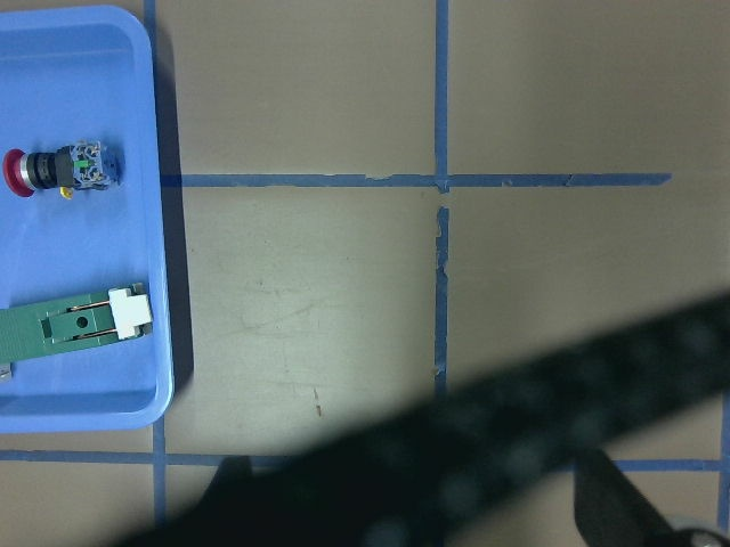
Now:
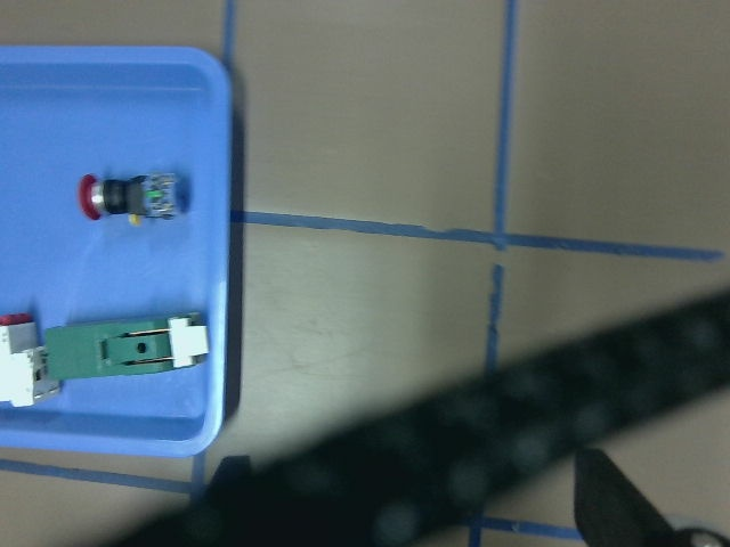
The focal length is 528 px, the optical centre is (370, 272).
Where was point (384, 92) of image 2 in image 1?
[312, 38]
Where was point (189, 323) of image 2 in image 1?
[130, 293]
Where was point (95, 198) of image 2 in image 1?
[23, 174]
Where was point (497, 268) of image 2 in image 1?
[443, 211]
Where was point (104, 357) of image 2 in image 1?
[48, 335]
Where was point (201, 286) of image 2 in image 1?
[142, 255]
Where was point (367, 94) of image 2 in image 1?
[294, 41]
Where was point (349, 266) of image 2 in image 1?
[291, 222]
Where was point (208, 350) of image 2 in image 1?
[151, 319]
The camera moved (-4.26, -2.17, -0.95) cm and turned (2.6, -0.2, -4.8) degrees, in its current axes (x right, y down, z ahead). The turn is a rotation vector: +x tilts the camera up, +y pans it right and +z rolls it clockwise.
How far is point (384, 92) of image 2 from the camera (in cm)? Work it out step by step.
Same point in image 1: (312, 38)
Lens distortion: small
Without the rotation = (312, 38) rotated by (-2.6, 0.2, 4.8) degrees = (333, 62)
Shift in x = 333 - 384 = -51 px
Pixels from centre = 333 - 370 = -37 px
Depth = (focal length * move right - pixels from centre * move ahead) / shift = (528 * (-4.26) - (-37) * (-0.95)) / (-51) = (-2249.28 - 35.15) / (-51) = -2284.43 / (-51) = 44.8 cm
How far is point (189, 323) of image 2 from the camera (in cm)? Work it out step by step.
Same point in image 1: (130, 293)
Lens distortion: small
Without the rotation = (130, 293) rotated by (-2.6, 0.2, 4.8) degrees = (130, 297)
Shift in x = 130 - 189 = -59 px
Pixels from centre = 130 - 370 = -240 px
Depth = (focal length * move right - pixels from centre * move ahead) / shift = (528 * (-4.26) - (-240) * (-0.95)) / (-59) = (-2249.28 - 228) / (-59) = -2477.28 / (-59) = 42.0 cm
